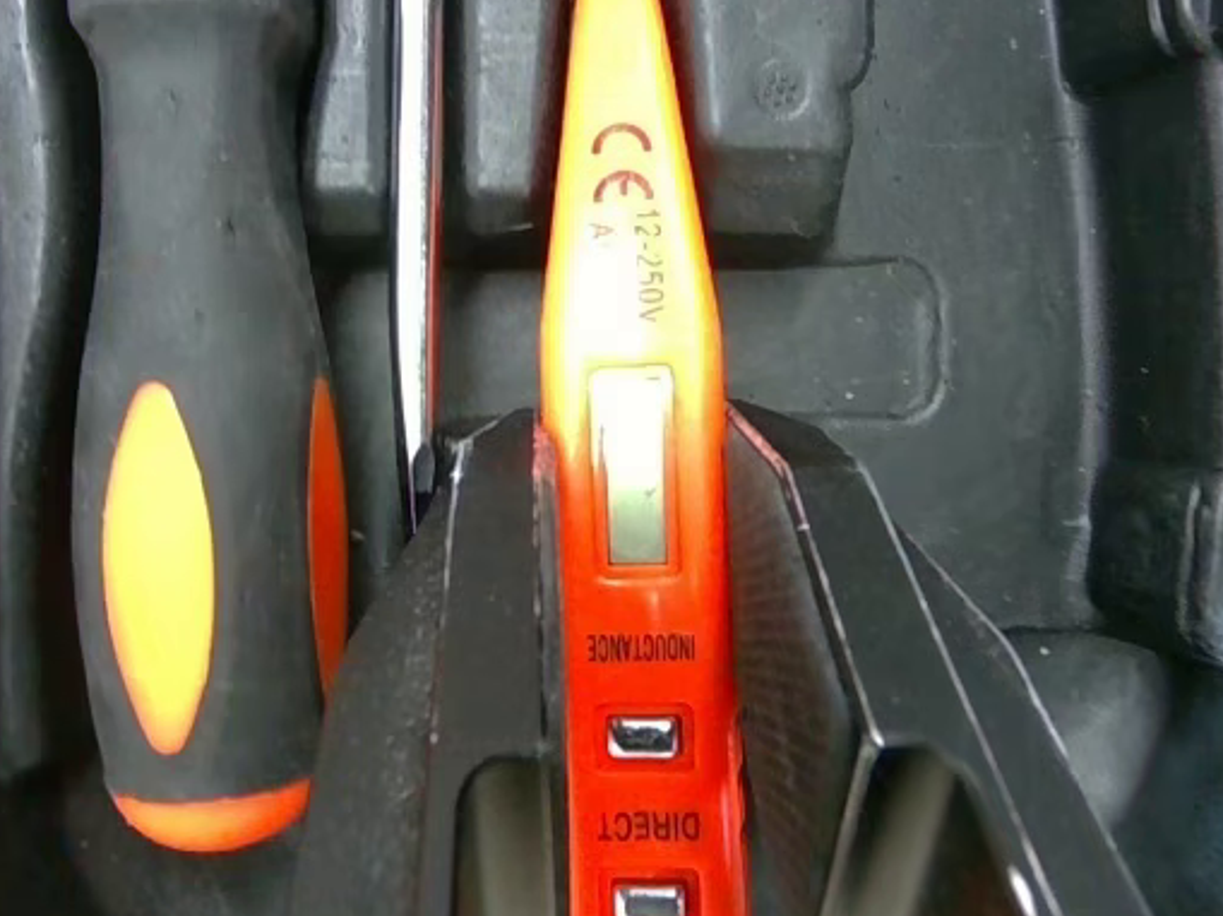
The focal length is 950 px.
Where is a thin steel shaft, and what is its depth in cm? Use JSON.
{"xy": [416, 174], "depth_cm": 9.2}
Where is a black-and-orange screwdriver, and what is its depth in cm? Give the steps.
Location: (198, 414)
Endpoints: (79, 381), (326, 373)
Apparent size = √((326 - 79)² + (381 - 373)²) = 247 px
Physical size ≈ 2.1 cm
Distance from the camera = focal length × physical size / apparent size = 950 × 2.1 / 247 = 8.1 cm
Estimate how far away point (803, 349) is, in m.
0.105
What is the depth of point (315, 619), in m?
0.083
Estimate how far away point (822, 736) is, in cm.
6.2
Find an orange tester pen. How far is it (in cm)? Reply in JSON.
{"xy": [625, 174], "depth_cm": 9.3}
